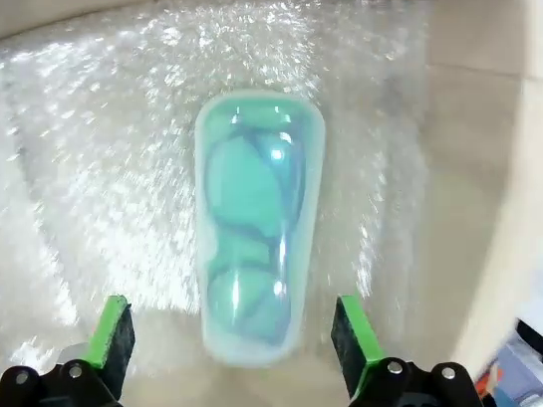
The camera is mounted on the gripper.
Which is nearer to the camera, would you say: the surface at x=228, y=370 or the surface at x=121, y=98?
A. the surface at x=121, y=98 B. the surface at x=228, y=370
A
For this image, determine the depth of the surface at x=389, y=400.
A. 80mm B. 52mm C. 22mm D. 34mm
A
Can you see whether the surface at x=321, y=286 or the surface at x=404, y=120 is farther from the camera?
A. the surface at x=321, y=286 B. the surface at x=404, y=120
A
From this vantage point, how far off is the mint-green case near x=259, y=226?
A. 180mm B. 347mm C. 669mm
A
At what distance from the camera does the surface at x=244, y=96 appear?
A. 79mm B. 166mm C. 37mm
B
From this vantage point, how far off is the surface at x=66, y=3?
A. 116mm B. 504mm C. 1050mm D. 242mm
A
What's the spatial distance between the surface at x=244, y=96 and the mint-green case near x=259, y=226?
A. 37mm B. 112mm C. 64mm D. 21mm
C
